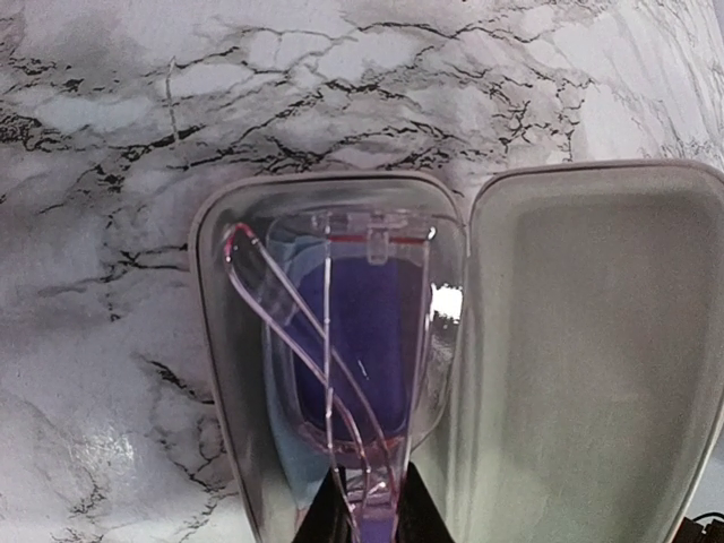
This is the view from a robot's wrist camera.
The picture puts the point at (x=442, y=215) at a depth of 4.5 inches.
Relative to the camera, the point at (x=232, y=78) sits at a depth of 3.3 inches.
The z-distance from the camera to the point at (x=97, y=50) is 2.7 inches.
The estimated depth of the point at (x=436, y=100) from the camera is 4.3 inches.
The depth at the point at (x=470, y=398) is 4.6 inches.
The point at (x=97, y=50) and the point at (x=470, y=398) are 5.8 inches apart.
Looking through the camera, the point at (x=225, y=355) is about 3.6 inches away.
